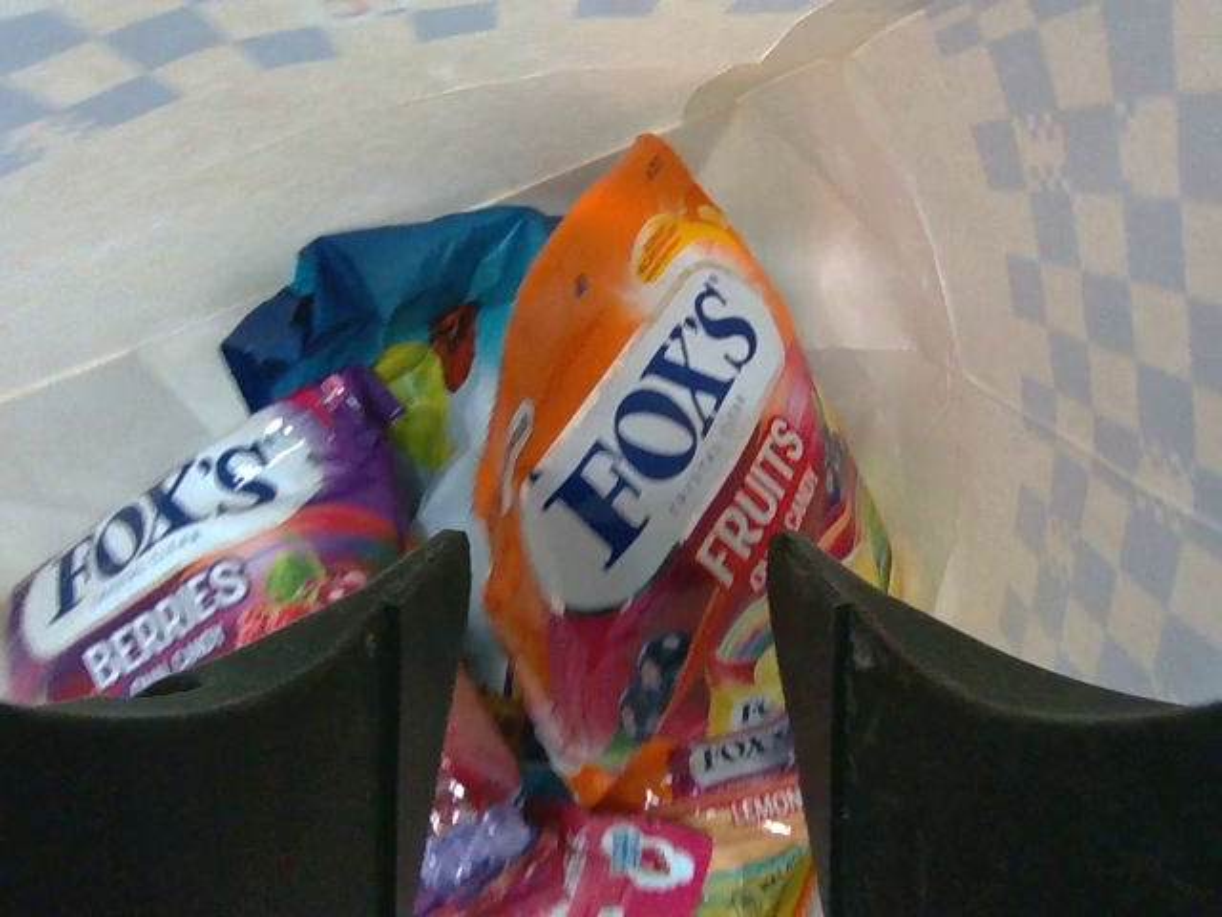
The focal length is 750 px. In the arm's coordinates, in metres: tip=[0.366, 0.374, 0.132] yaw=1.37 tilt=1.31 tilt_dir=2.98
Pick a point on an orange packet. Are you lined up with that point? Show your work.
Orange packet: at (631, 423)
Where the gripper would land if it went straight down: (619, 552)
Gap right in the picture ~ 0.003 m
Gap up in the picture ~ 0.025 m
Picture right, in the arm's axes = (cos(yaw), sin(yaw)) = (cos(1.37), sin(1.37)) = (0.199, 0.980)
Picture up, in the arm's axes = (-sin(yaw), cos(yaw)) = (-0.980, 0.199)
Move = gap right * picture right + gap up * picture up = 0.003 * (0.199, 0.980) + 0.025 * (-0.980, 0.199) = (-0.024, 0.008) m
Target = tip + move = (0.366, 0.374) + (-0.024, 0.008) = (0.342, 0.382) m
Distance to move = sqrt((-0.024)**2 + 0.008**2) = 0.025 m
Lined up (within 0.02 m)? 0.025 >= 0.02, so no
